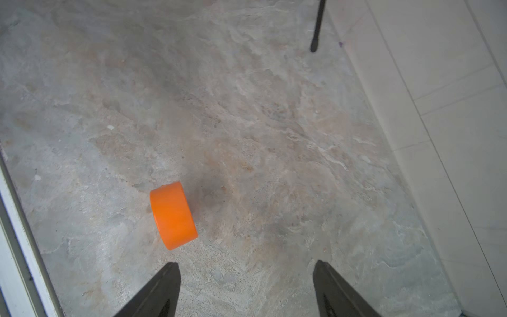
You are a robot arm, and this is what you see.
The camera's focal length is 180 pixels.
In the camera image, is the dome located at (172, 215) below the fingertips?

no

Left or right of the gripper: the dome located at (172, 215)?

left

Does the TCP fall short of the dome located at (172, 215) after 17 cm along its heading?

no

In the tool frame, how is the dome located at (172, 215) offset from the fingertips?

7.6 cm to the left, then 3.5 cm down, then 8.0 cm forward

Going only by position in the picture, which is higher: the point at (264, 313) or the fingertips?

the fingertips

